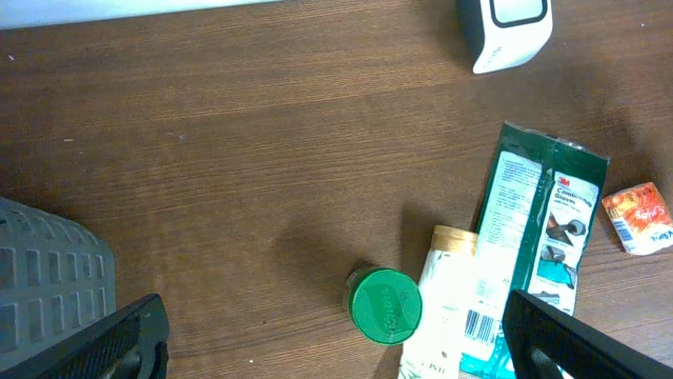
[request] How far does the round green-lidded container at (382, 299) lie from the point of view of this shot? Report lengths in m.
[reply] 0.309
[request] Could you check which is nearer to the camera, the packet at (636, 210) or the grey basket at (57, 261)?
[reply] grey basket
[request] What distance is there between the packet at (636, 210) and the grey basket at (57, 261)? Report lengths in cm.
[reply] 59.5
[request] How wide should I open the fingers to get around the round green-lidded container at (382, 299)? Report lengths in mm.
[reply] 70
